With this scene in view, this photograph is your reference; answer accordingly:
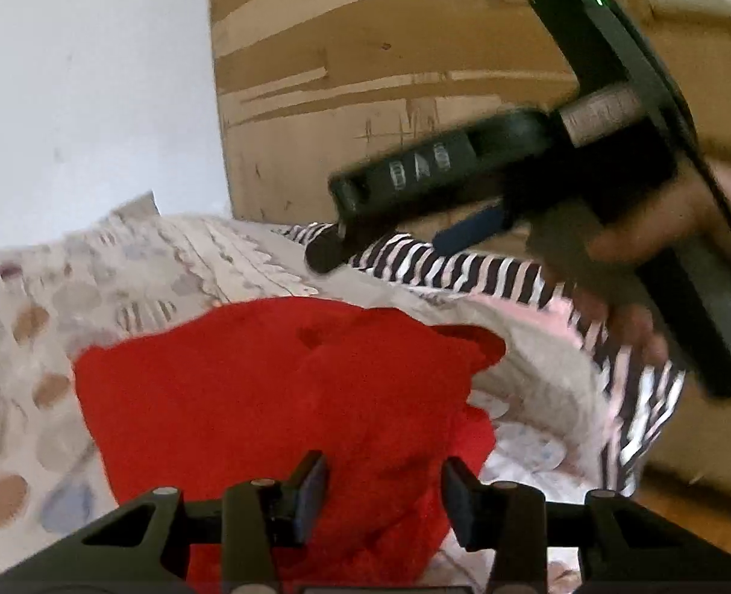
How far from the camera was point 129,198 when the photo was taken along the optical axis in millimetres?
1394

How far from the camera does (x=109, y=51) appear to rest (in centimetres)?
120.5

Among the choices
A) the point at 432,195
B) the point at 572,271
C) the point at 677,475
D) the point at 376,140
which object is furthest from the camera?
the point at 376,140

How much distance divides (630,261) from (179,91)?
1676 millimetres

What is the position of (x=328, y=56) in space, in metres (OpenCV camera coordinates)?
(-0.103, -0.654, 1.086)

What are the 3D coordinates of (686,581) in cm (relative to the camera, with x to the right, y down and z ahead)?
(5.1, 4.3, 4.6)

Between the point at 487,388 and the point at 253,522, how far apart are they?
252 millimetres

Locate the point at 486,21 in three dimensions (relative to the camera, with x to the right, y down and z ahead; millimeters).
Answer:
(232, -567, 761)

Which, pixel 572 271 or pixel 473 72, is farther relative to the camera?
pixel 473 72

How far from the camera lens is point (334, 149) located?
1190 millimetres

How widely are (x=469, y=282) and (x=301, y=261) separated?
0.817 ft

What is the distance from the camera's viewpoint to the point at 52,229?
121.0 centimetres

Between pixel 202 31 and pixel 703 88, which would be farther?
pixel 202 31

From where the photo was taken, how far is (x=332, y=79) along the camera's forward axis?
3.622ft

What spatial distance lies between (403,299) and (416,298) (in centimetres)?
2.3

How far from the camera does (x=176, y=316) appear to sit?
1.728ft

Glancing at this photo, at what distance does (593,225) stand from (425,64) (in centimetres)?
88.5

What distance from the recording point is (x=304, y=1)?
1.07 metres

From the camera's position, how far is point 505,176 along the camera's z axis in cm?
15.6

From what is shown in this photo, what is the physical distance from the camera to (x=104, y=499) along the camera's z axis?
25.2cm

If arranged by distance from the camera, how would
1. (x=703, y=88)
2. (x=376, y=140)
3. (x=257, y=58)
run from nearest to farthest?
1. (x=703, y=88)
2. (x=376, y=140)
3. (x=257, y=58)

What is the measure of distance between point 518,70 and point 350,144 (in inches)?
19.93

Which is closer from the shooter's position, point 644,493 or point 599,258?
point 599,258
